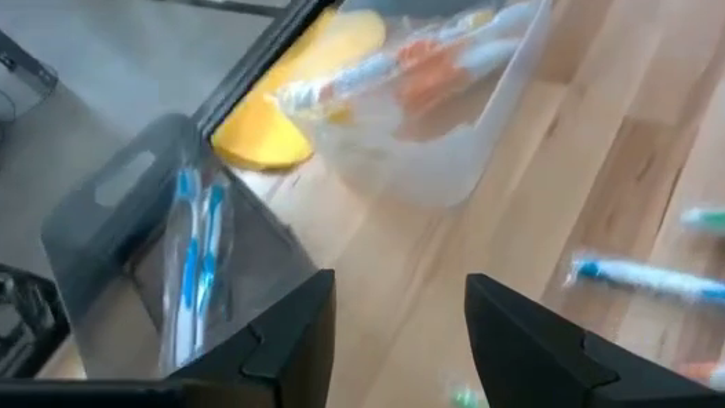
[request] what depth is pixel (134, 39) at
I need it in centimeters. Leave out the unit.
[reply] 259.8
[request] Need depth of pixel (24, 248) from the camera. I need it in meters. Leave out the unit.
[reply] 1.840
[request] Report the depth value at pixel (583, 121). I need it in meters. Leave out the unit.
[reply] 0.320
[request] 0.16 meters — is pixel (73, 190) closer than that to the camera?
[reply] No.
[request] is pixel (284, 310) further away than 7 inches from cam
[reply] No.
